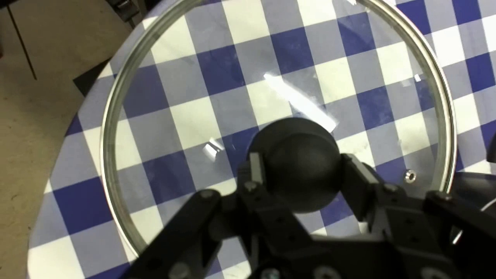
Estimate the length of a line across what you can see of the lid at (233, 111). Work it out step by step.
Real size: about 23.8 cm
Endpoints: (102, 138), (441, 70)
Size in the image = sqrt((441 - 102)^2 + (138 - 70)^2) = 346 px
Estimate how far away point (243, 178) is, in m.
0.14
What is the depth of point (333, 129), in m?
0.32
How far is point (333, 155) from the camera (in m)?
0.16
